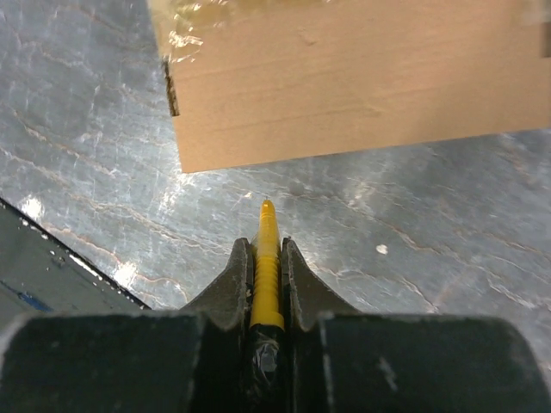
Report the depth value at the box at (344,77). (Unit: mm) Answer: Roughly 160 mm.
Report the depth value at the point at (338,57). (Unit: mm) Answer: Roughly 159 mm.
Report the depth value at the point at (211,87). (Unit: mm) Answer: Roughly 169 mm.
